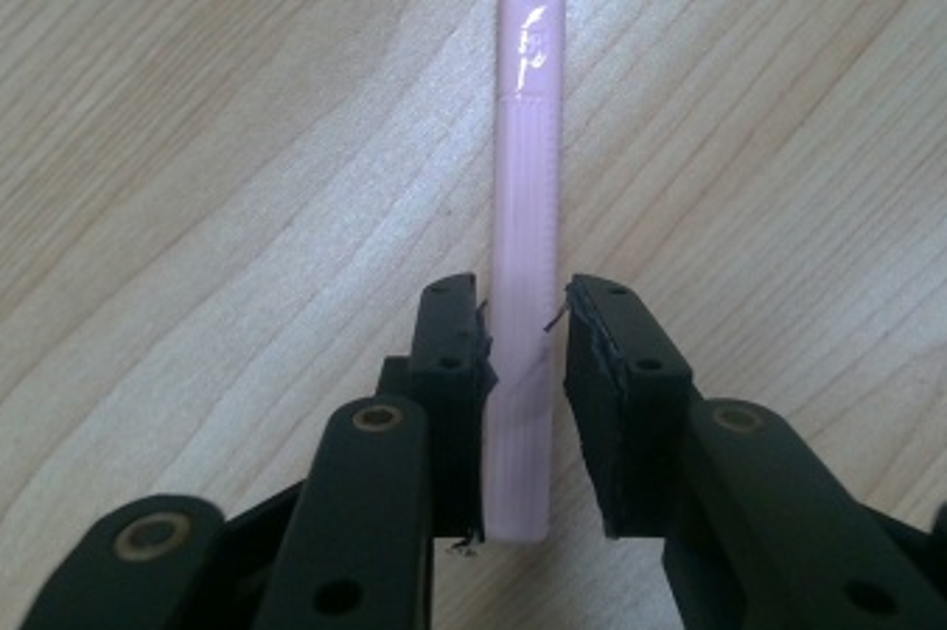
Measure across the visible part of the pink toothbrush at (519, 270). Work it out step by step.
Actual size ≈ 1.2 cm
Endpoints: (492, 270), (556, 272)
Size in the image = √((556 - 492)² + (272 - 270)²) = 64 px
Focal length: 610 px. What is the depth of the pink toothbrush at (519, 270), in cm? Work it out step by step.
Depth = focal length · actual size / size in the image = 610 · 1.2 / 64 = 11.4 cm
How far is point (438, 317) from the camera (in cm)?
9.1
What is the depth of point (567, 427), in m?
0.115
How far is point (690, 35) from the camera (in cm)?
12.3
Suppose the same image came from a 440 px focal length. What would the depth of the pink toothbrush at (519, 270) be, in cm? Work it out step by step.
Depth = focal length · actual size / size in the image = 440 · 1.2 / 64 = 8.2 cm
